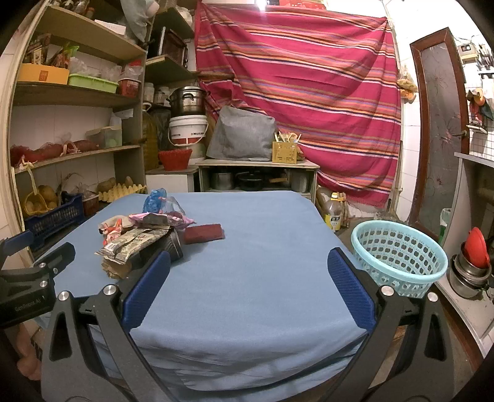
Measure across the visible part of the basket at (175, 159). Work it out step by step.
Real size ≈ 13.1 cm
Edges: (175, 149), (176, 170)
Size in pixels = √((176 - 175)² + (170 - 149)²) = 21 px
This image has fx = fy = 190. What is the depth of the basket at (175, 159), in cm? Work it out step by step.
Distance from the camera = focal length × real size / size in pixels = 190 × 13.1 / 21 = 118.5 cm
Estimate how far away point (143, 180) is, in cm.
110.4
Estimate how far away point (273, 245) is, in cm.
38.2
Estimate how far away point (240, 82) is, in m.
1.365
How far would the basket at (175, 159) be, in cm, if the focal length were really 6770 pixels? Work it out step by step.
Distance from the camera = focal length × real size / size in pixels = 6770 × 13.1 / 21 = 4223.2 cm
